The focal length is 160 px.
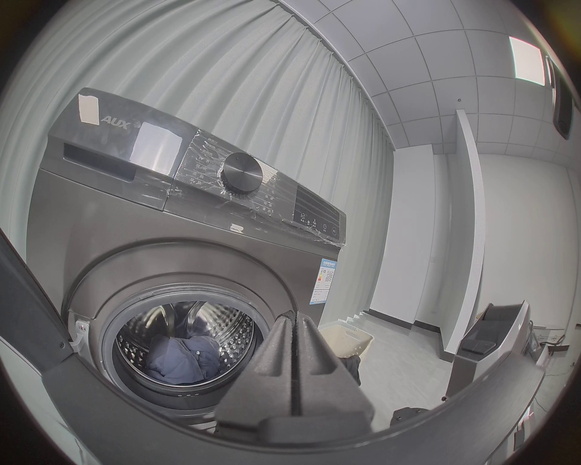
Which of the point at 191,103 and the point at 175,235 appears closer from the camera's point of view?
the point at 175,235

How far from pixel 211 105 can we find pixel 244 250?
80.6cm

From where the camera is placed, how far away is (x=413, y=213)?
203.4 centimetres

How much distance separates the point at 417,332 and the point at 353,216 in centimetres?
188.4

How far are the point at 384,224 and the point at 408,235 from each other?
1.365 feet

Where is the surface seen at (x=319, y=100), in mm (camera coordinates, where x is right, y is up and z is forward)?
(252, 1115, 1080)

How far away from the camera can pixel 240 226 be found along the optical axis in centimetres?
22.0

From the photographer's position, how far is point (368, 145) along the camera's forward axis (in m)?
1.667

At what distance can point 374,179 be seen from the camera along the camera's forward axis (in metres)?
1.799

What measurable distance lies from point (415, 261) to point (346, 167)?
1714 mm

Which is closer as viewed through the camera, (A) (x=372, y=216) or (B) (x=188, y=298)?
(B) (x=188, y=298)

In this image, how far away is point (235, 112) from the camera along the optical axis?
26.55 inches

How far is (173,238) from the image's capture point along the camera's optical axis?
0.167 meters

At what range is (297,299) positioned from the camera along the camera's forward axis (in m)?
0.311

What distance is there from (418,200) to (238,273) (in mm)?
2799

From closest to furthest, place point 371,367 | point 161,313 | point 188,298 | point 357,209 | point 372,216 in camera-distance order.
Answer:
1. point 188,298
2. point 161,313
3. point 371,367
4. point 357,209
5. point 372,216

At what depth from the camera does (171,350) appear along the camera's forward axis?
0.279 m

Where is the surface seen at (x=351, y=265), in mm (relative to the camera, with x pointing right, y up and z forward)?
(643, -347, 1555)

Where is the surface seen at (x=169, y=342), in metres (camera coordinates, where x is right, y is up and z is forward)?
(-0.308, -0.283, 0.287)

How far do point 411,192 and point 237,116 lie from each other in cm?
265.6

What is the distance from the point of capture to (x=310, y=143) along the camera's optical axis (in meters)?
1.036

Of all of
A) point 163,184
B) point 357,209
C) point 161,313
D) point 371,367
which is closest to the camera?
point 163,184

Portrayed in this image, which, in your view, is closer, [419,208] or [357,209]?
[357,209]
